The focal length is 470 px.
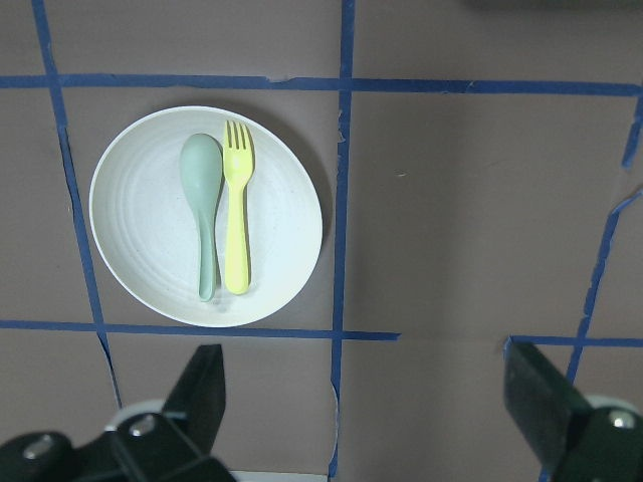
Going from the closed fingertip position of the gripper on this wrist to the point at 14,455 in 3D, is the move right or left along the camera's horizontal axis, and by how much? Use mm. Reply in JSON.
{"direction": "left", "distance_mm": 72}

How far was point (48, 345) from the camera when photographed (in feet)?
1.577

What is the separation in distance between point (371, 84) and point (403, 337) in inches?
9.49

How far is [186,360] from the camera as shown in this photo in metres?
0.484

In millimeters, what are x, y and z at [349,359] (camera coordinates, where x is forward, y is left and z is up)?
(476, -20, -122)

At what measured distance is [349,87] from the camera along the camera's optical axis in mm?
375

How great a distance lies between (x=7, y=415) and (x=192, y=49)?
1.485 feet

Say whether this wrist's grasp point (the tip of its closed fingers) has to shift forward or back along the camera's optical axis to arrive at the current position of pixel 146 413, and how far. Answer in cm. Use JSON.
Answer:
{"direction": "back", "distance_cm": 5.6}

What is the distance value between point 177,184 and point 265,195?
0.077m

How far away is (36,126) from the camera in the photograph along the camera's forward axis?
39.5 cm

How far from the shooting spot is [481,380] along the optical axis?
48.0 cm

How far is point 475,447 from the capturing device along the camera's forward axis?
1.688 ft

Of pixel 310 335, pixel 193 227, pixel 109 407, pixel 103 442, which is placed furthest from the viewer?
pixel 109 407

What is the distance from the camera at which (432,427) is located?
0.506 m

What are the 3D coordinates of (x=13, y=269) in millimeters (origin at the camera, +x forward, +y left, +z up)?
(448, 302, -29)

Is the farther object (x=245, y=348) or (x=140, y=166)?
(x=245, y=348)

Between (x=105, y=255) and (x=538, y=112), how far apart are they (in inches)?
15.03

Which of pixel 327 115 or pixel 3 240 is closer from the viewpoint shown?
pixel 327 115

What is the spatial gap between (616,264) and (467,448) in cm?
25.0

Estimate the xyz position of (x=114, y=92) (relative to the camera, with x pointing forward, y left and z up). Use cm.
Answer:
(38.3, 17.6, 12.0)

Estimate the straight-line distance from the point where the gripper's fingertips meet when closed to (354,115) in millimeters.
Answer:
264

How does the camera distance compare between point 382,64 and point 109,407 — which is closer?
point 382,64

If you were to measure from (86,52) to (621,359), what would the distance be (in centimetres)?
56.0

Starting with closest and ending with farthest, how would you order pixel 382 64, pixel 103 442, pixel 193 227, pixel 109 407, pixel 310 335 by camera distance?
pixel 103 442 < pixel 382 64 < pixel 193 227 < pixel 310 335 < pixel 109 407

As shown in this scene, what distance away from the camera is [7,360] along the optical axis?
0.490 metres

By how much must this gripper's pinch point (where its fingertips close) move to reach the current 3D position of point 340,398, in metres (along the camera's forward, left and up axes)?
(0.335, 0.001, -0.129)

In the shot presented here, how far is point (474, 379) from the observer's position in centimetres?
48.0
